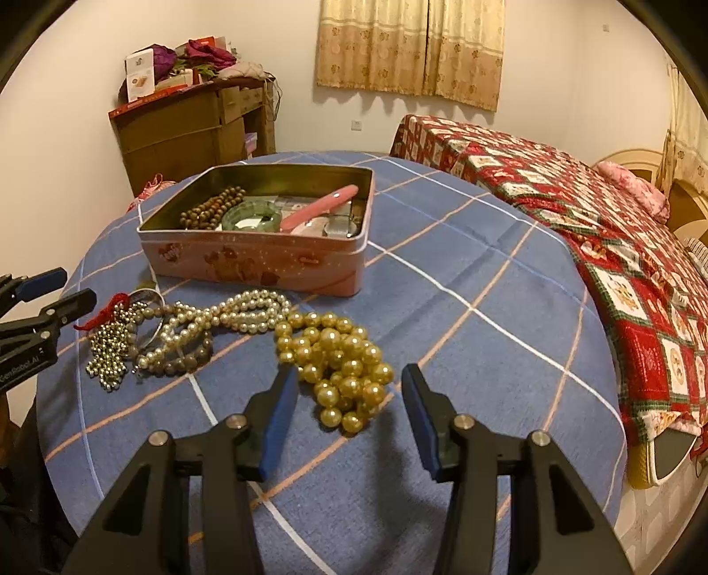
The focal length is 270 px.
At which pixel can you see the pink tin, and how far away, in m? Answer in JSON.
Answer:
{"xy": [261, 261], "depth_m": 0.186}

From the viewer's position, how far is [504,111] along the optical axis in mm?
1686

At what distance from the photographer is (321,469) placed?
11.5 cm

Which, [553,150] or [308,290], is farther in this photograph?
[553,150]

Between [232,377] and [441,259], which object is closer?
[232,377]

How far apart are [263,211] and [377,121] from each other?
2.186 m

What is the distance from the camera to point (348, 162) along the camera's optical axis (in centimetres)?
39.2

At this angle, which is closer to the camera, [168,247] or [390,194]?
[168,247]

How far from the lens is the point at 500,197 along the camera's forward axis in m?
0.461

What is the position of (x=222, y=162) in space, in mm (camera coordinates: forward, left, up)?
(1020, 558, 631)

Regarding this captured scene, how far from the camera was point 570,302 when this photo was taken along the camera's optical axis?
0.188 m

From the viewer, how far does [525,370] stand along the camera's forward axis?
0.149 meters

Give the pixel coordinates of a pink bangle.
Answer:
(321, 208)

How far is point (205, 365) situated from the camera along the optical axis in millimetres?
153

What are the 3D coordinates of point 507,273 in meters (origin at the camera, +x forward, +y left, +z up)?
(0.220, -0.151, 0.027)

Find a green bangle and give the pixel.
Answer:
(252, 217)

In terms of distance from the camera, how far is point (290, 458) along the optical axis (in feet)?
0.387

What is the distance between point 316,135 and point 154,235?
2257 mm

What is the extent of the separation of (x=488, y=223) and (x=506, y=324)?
15.7 centimetres

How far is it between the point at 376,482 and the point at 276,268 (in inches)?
5.93
